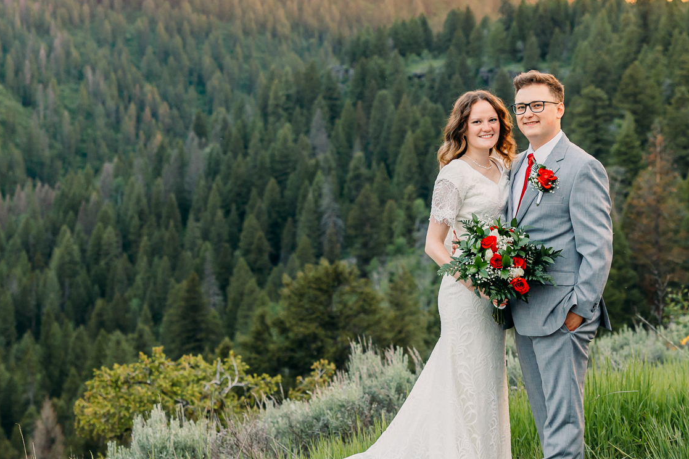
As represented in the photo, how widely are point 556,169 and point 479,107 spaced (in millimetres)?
798

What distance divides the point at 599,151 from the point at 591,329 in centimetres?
7187

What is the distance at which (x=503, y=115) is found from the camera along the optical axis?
4.93m

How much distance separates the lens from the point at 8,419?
2938 inches

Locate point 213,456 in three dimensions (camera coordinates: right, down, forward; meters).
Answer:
(-1.12, 1.96, 6.63)

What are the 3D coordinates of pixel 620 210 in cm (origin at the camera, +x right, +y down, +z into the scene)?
(2197, -149, 5918)

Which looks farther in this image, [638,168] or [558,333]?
[638,168]

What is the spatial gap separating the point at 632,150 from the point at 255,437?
62.7 meters

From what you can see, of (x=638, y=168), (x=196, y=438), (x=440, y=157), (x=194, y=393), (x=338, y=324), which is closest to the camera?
(x=440, y=157)

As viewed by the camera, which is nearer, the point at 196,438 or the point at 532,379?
the point at 532,379

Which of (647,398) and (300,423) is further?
(300,423)

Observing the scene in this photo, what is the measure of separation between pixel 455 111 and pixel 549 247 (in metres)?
1.20

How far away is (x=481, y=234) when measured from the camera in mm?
4282

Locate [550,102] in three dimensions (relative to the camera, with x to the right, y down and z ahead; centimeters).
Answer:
(119, -73, 430)

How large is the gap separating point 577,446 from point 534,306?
810mm

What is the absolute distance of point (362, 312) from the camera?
41.9 meters

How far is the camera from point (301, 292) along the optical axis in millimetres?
41625

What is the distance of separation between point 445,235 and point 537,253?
0.75 m

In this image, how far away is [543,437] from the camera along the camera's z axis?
430 cm

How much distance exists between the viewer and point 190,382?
22.7m

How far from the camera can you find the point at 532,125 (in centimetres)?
429

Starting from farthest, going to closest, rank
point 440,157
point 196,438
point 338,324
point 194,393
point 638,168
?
1. point 638,168
2. point 338,324
3. point 194,393
4. point 196,438
5. point 440,157

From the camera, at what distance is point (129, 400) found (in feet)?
73.7
